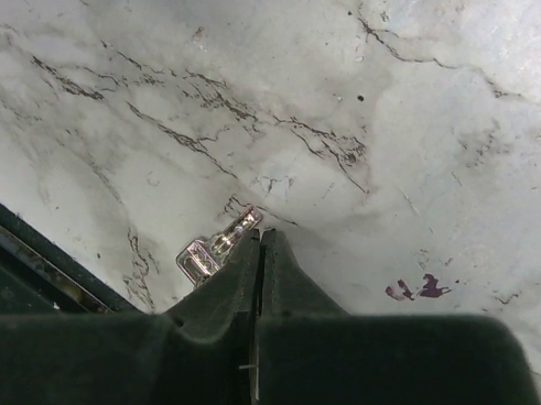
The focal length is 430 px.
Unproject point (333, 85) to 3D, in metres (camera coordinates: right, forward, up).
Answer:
(0.020, 0.138, 0.038)

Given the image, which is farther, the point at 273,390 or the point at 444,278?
the point at 444,278

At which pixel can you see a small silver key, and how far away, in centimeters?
(218,245), 17.0 centimeters

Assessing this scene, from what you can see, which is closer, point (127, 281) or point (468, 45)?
point (468, 45)

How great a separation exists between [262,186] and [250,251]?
0.04 metres

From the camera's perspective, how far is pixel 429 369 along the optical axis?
0.03 m

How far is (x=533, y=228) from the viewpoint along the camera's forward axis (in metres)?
0.14

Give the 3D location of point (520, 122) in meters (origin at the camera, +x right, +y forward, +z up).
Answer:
(0.077, 0.128, 0.025)

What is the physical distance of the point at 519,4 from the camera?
4.61 inches

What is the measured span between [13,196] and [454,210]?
176 mm

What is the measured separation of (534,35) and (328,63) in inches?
2.37

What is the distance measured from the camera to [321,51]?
5.31 inches

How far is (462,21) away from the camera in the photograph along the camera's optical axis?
122 millimetres

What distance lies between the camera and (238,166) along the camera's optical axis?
0.16 m

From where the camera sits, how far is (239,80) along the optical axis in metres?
0.14

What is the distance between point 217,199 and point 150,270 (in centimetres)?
4.7

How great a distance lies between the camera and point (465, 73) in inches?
5.00

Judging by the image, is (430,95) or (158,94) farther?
(158,94)
